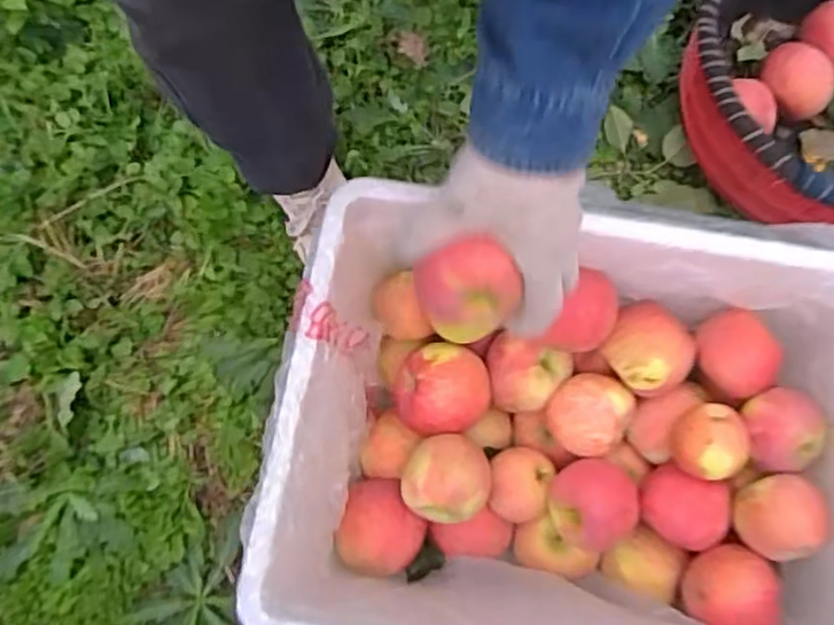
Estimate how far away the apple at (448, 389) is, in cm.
68.3
